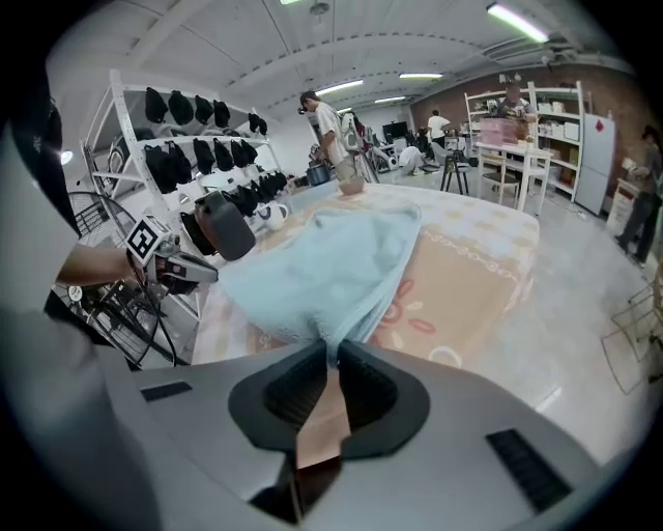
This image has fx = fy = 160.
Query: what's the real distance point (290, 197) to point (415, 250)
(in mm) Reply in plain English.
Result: They're about 1768 mm apart.
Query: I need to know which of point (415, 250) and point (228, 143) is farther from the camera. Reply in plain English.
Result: The farther one is point (228, 143).
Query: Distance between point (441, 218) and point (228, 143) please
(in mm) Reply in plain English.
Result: Estimated: 1677 mm.
